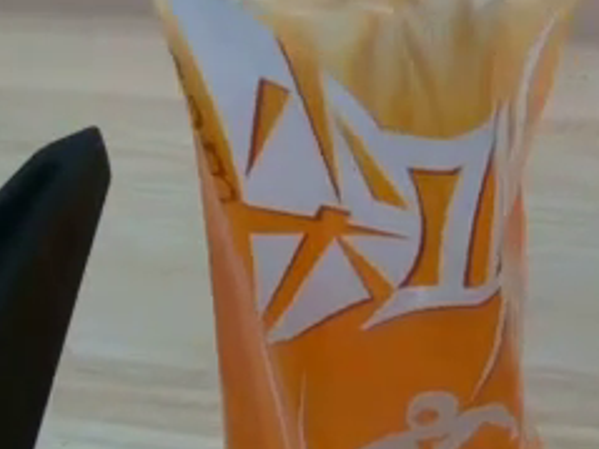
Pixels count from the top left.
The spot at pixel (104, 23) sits 0.457 m from the camera.
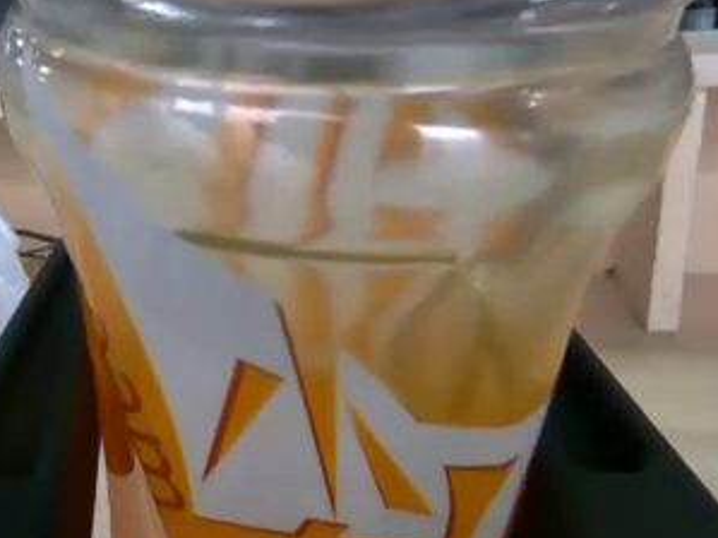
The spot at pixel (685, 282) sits 0.627 m from the camera.
